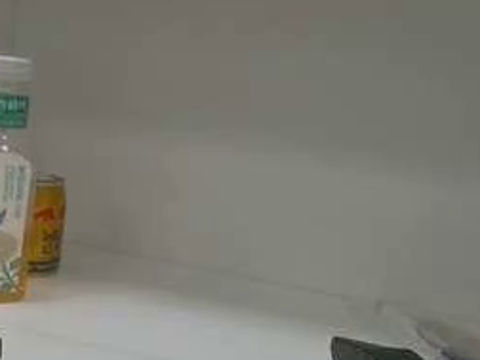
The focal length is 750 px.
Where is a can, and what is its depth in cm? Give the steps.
Location: (44, 239)
Edges: (41, 273), (53, 176)
Apparent size = sqrt((53 - 41)^2 + (273 - 176)^2) = 98 px
Physical size: about 9.3 cm
Depth = focal length * physical size / apparent size = 750 * 9.3 / 98 = 71.2 cm
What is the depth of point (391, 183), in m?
0.74
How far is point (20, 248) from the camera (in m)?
0.62
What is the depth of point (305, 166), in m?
0.76
